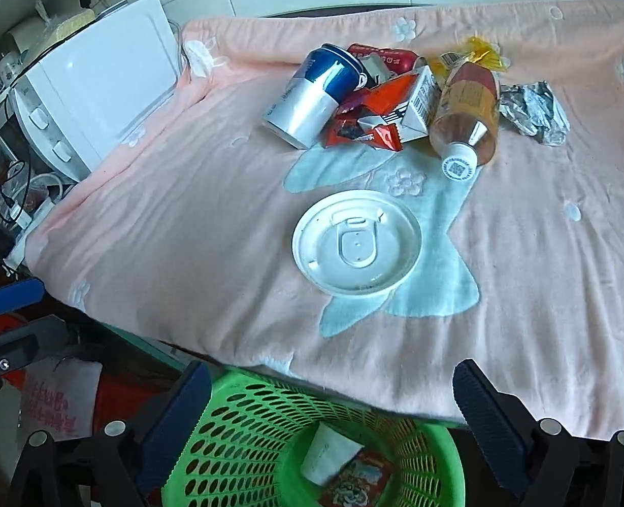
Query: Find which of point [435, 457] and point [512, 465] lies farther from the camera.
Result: point [435, 457]
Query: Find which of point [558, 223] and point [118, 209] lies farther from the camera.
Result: point [118, 209]
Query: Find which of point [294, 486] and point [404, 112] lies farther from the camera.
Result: point [294, 486]
